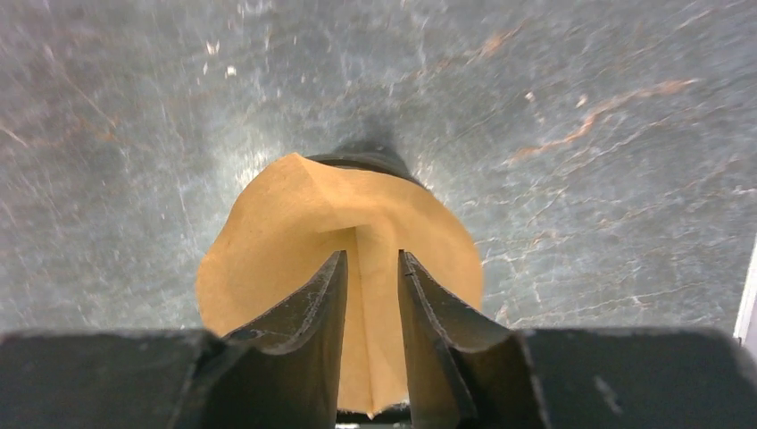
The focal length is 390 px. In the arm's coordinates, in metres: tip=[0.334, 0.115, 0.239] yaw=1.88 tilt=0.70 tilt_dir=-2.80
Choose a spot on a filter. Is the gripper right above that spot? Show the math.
Filter: at (268, 241)
Going straight down, the gripper lands at: (373, 241)
Error right in the picture ≈ -0.045 m
Error up in the picture ≈ 0.004 m
Picture right, in the arm's axes = (cos(yaw), sin(yaw)) = (cos(1.88), sin(1.88)) = (-0.304, 0.953)
Picture up, in the arm's axes = (-sin(yaw), cos(yaw)) = (-0.953, -0.304)
Move = error right × picture right + error up × picture up = -0.045 × (-0.304, 0.953) + 0.004 × (-0.953, -0.304) = (0.010, -0.044) m
Target = tip + move = (0.334, 0.115) + (0.010, -0.044) = (0.344, 0.071) m
Distance to move = √(0.010² + (-0.044)²) = 0.045 m
Lined up (within 0.02 m)? 0.045 ≥ 0.02, so no
